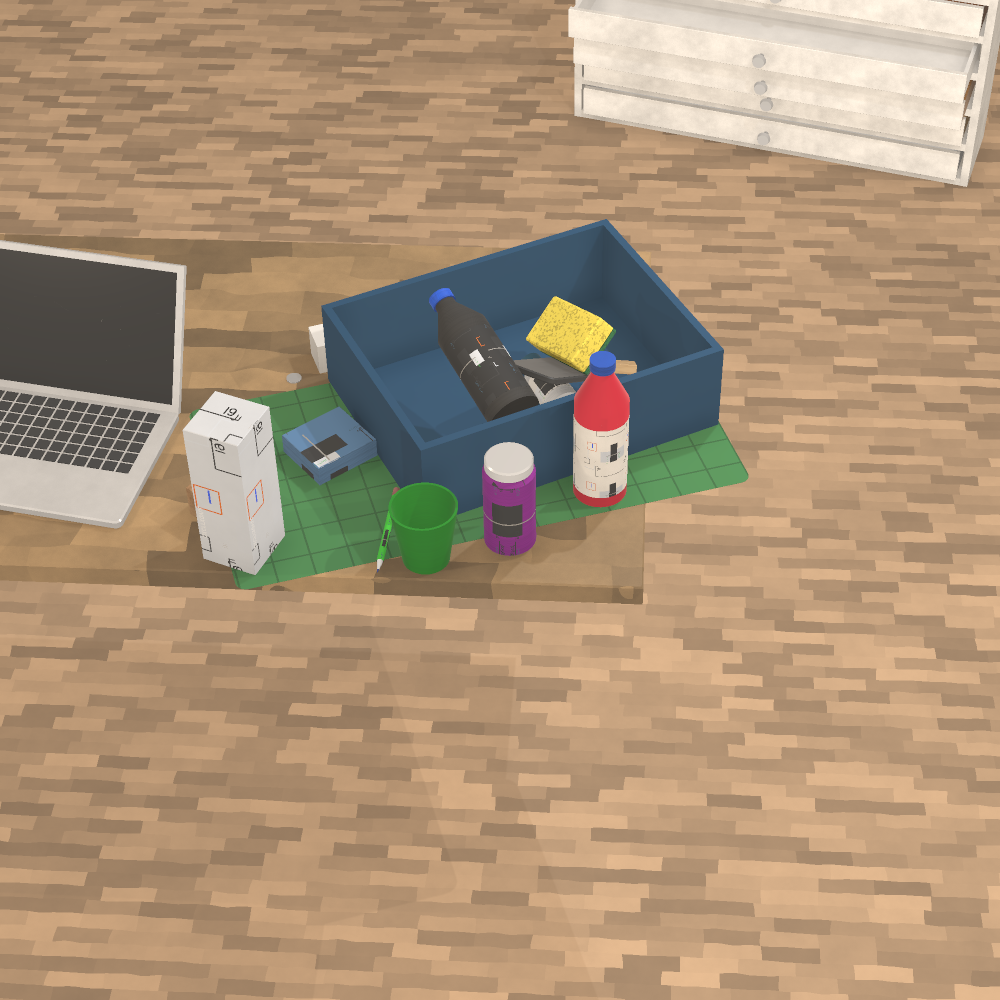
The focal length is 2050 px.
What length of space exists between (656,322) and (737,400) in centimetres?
120.3

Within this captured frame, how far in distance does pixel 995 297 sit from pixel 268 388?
1877 millimetres

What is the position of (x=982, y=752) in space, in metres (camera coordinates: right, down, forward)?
(0.744, 0.390, 3.164)

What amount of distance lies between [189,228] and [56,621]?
1.101 meters

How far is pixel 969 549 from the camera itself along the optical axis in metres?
3.484

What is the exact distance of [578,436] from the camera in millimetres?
2385

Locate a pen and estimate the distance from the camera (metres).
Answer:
[385,537], 2.400 metres

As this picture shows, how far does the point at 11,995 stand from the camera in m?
2.877

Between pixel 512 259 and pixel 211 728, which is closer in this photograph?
pixel 512 259

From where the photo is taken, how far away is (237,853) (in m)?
3.048

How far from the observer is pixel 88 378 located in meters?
2.575

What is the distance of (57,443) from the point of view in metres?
2.523

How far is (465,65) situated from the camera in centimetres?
462.6

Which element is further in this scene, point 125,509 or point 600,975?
point 600,975

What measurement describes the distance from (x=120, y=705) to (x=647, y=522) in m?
0.949

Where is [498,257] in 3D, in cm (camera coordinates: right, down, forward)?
(-0.2, -30.8, 260.7)

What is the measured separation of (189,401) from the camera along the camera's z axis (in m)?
2.597

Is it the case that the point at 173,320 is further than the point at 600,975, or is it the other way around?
the point at 600,975
